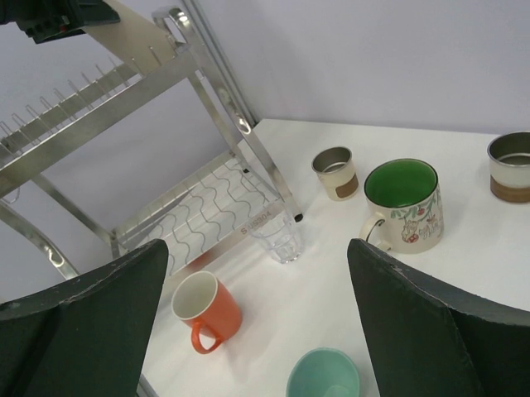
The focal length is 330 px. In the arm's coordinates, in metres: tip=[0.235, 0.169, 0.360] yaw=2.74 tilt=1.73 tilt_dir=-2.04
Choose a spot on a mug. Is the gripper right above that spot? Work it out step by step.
Mug: at (402, 188)
Where the gripper would land: below the picture
Gap right in the picture ≈ 0.126 m
Gap up in the picture ≈ 0.312 m
Picture right, in the arm's axes = (cos(yaw), sin(yaw)) = (cos(2.74), sin(2.74)) = (-0.920, 0.391)
Picture up, in the arm's axes = (-sin(yaw), cos(yaw)) = (-0.391, -0.920)
Move = gap right × picture right + gap up × picture up = 0.126 × (-0.920, 0.391) + 0.312 × (-0.391, -0.920) = (-0.238, -0.238) m
Goal = tip + move = (0.235, 0.169) + (-0.238, -0.238) = (-0.003, -0.069) m
Distance to move = √((-0.238)² + (-0.238)²) = 0.337 m
Lined up (within 0.02 m)? 0.337 ≥ 0.02, so no
